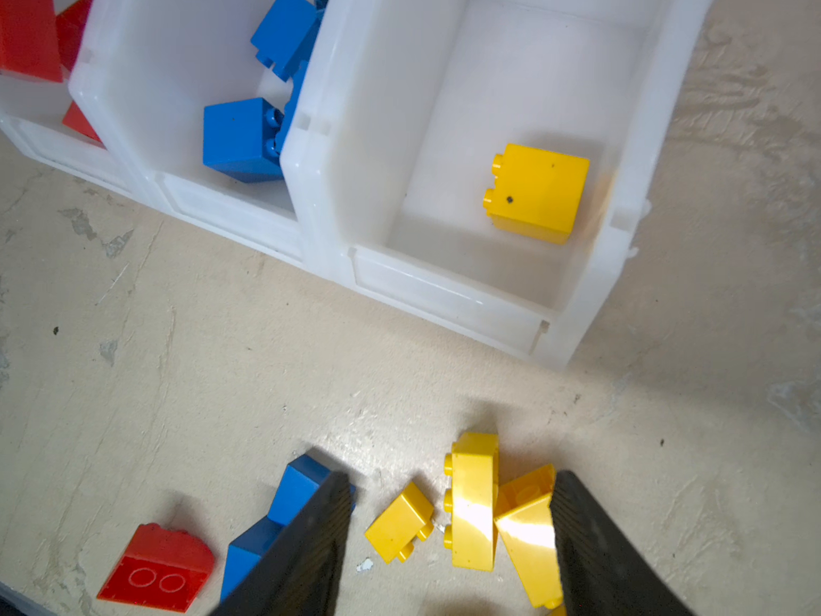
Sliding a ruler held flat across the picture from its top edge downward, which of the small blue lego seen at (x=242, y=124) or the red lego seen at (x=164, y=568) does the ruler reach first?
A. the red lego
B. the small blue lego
B. the small blue lego

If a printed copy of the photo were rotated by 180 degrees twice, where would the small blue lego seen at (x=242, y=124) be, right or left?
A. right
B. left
B. left

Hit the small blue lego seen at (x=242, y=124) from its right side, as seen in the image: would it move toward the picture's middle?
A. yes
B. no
B. no

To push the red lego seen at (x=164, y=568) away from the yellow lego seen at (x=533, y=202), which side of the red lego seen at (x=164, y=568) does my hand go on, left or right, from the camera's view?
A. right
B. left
A. right

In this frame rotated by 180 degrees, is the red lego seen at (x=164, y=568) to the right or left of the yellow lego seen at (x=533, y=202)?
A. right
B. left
A. right

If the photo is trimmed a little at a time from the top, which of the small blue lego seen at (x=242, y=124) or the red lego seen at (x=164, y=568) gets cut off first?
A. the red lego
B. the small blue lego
B. the small blue lego

